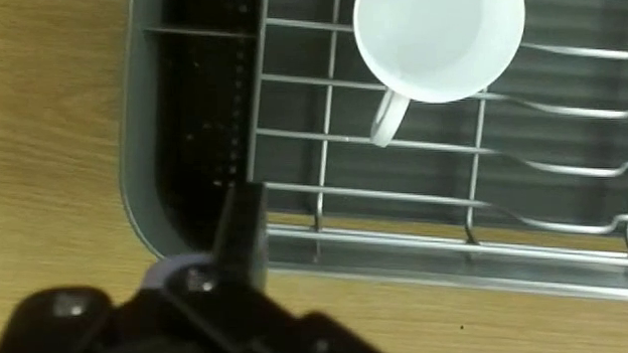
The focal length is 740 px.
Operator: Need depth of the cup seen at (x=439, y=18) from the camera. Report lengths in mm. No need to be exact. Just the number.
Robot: 313
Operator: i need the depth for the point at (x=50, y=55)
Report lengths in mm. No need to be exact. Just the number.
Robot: 453
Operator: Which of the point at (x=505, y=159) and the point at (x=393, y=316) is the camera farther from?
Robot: point at (x=393, y=316)
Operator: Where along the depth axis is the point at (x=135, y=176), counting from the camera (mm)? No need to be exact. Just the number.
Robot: 320
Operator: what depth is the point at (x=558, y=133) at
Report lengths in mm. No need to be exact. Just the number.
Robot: 422
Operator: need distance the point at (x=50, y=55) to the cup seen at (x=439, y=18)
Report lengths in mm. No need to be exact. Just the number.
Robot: 257
